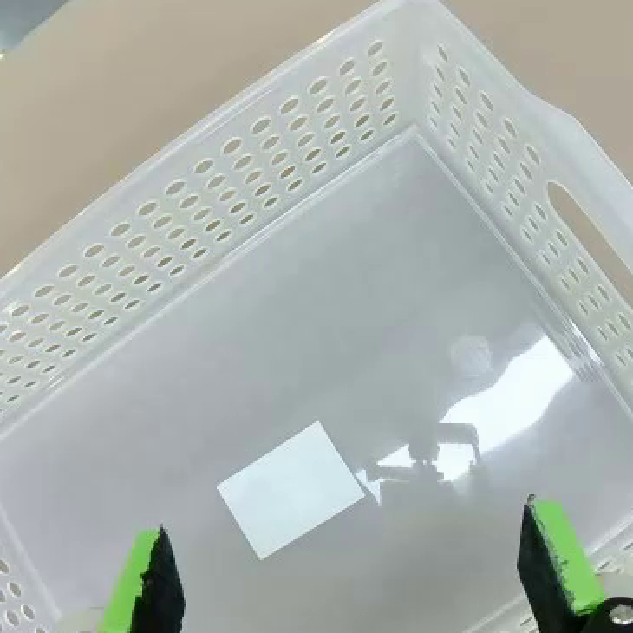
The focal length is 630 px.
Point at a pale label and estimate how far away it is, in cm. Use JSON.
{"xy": [290, 489], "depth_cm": 24.1}
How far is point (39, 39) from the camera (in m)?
0.291
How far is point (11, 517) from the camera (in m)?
0.258
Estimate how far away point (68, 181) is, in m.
0.275
